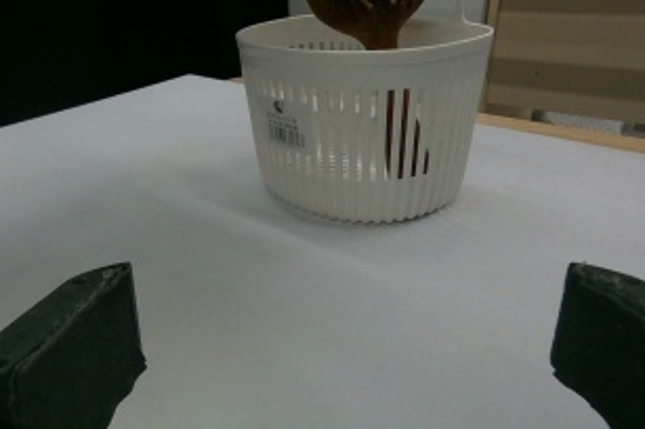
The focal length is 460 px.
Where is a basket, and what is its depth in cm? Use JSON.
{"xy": [362, 114], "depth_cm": 24.0}
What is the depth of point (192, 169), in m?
0.374
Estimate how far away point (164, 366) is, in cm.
19.5
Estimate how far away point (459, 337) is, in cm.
19.9
